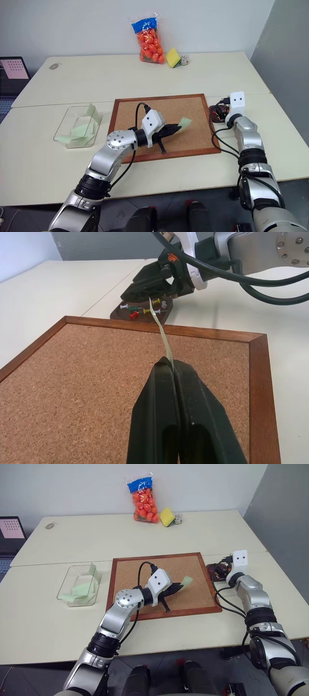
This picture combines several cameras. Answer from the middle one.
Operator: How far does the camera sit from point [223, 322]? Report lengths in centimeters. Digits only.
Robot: 26.2
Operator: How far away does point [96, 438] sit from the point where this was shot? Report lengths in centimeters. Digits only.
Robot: 15.0
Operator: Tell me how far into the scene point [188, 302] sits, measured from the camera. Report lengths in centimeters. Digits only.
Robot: 31.6
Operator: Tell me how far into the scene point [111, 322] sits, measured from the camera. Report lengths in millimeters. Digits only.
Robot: 274
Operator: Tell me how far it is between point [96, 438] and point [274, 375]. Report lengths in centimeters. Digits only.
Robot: 17.8
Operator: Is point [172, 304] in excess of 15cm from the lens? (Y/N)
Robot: Y
